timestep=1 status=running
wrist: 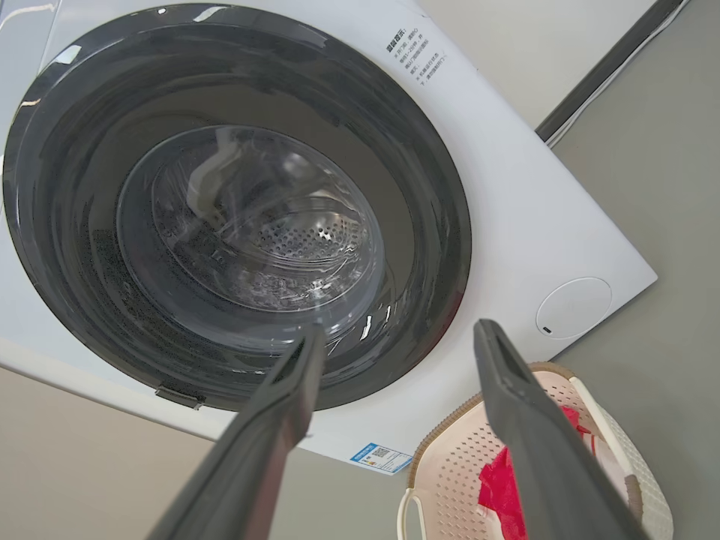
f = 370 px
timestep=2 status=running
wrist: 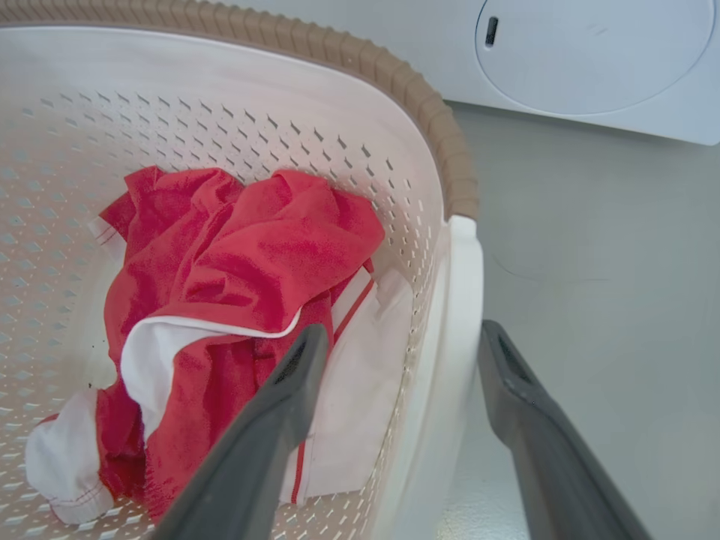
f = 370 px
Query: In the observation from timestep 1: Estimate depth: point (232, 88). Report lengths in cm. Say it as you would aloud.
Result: Thirty-six centimetres.
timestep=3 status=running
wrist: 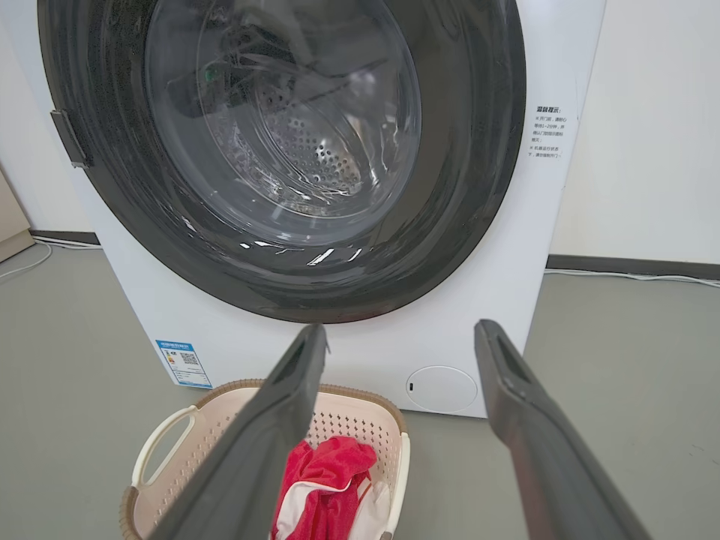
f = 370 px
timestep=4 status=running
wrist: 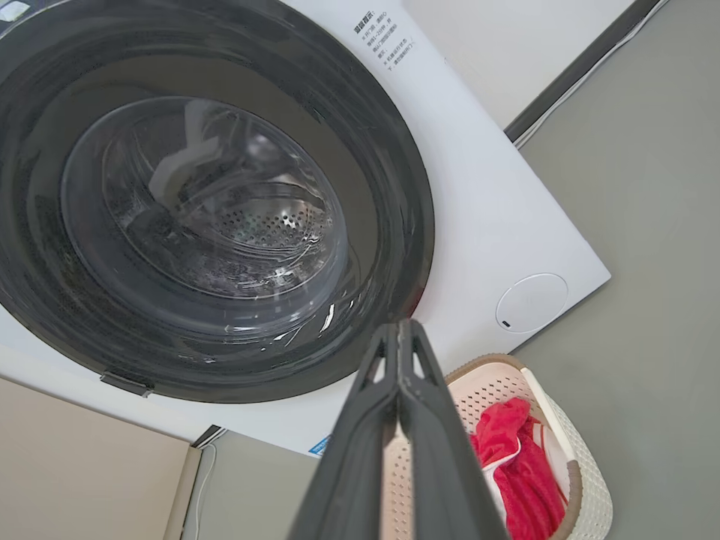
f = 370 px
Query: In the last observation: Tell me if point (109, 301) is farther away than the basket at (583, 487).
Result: Yes.
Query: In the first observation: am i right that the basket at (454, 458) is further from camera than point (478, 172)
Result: Yes.
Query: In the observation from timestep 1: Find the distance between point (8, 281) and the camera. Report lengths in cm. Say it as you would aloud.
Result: Forty-five centimetres.
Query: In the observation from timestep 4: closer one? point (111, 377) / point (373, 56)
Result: Point (373, 56).
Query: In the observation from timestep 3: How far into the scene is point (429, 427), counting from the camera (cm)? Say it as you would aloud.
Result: Sixty-four centimetres.
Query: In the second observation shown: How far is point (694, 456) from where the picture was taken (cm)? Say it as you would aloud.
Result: Twenty-one centimetres.
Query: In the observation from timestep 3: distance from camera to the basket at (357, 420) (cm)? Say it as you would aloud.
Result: Fifty-four centimetres.
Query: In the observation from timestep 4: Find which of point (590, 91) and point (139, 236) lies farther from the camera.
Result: Point (590, 91).
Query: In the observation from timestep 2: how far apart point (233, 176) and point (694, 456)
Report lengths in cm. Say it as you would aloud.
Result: Thirty-four centimetres.
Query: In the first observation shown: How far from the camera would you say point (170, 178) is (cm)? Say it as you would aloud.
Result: Forty-four centimetres.
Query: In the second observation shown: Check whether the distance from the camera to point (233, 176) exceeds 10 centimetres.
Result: Yes.
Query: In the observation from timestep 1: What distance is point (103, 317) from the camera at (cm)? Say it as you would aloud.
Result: Forty-seven centimetres.
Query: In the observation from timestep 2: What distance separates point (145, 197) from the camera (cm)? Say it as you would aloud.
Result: Twenty-two centimetres.
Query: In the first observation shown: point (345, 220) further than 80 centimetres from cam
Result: No.
